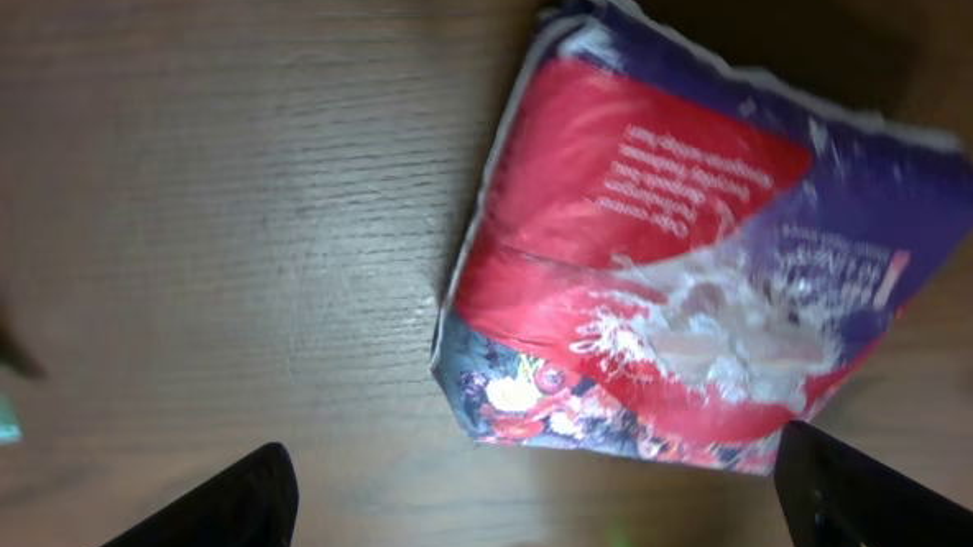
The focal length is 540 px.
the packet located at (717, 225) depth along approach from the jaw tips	59 mm
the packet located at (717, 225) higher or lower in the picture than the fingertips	higher
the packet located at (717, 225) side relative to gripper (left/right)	right
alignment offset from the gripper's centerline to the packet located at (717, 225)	right 50 mm / up 28 mm
